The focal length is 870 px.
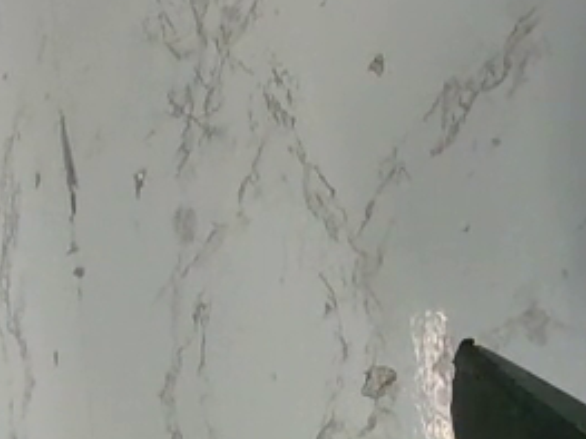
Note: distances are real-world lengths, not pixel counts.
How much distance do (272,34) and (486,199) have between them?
89mm

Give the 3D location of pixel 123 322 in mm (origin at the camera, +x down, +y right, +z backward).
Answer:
(39, -64, -325)

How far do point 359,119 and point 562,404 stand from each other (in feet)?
0.425

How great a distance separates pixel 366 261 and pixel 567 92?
0.227 feet

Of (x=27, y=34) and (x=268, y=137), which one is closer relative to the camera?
(x=268, y=137)

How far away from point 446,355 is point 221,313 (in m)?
0.089

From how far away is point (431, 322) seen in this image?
0.217m

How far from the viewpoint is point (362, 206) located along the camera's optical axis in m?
0.233

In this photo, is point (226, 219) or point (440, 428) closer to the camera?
point (440, 428)

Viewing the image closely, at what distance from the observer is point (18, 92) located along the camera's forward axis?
390 mm

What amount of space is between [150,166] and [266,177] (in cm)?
6.4

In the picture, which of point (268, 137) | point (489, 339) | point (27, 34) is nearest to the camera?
point (489, 339)

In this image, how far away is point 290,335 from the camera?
256 mm

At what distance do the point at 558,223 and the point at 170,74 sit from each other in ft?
0.504

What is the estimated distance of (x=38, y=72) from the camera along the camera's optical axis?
0.374 m

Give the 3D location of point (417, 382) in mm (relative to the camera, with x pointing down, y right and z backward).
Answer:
(41, 31, -221)

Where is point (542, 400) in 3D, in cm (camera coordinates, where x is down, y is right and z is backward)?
(2.4, 3.3, -11.7)

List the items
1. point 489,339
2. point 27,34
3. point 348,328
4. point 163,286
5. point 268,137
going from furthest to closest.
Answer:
point 27,34 → point 163,286 → point 268,137 → point 348,328 → point 489,339

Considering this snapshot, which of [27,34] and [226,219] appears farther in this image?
[27,34]

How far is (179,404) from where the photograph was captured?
300 millimetres

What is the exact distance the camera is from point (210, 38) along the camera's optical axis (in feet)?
0.923

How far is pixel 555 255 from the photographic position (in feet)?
0.630

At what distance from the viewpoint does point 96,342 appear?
342 mm
